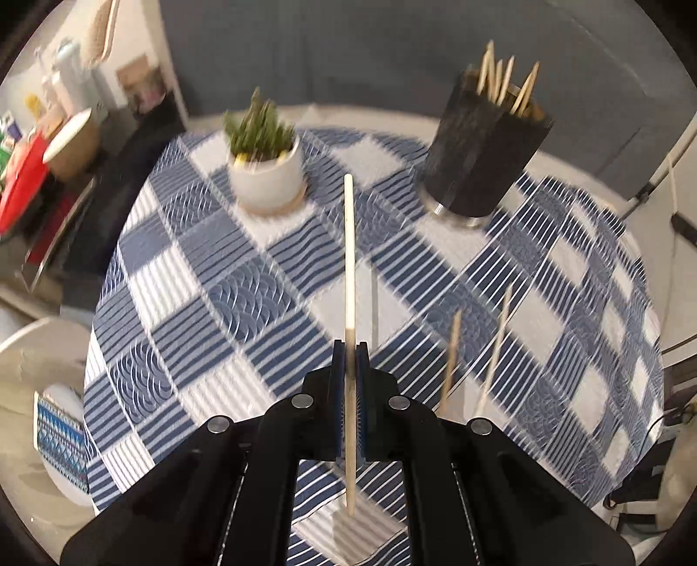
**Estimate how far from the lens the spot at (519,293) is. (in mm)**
The depth is 268 mm.

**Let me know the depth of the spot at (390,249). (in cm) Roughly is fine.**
That's 27 cm.

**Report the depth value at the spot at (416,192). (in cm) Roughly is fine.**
Roughly 31 cm.

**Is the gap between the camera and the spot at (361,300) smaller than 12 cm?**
No.

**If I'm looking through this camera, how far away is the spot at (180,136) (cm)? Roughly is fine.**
Depth: 33 cm.

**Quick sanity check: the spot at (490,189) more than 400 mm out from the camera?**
No.

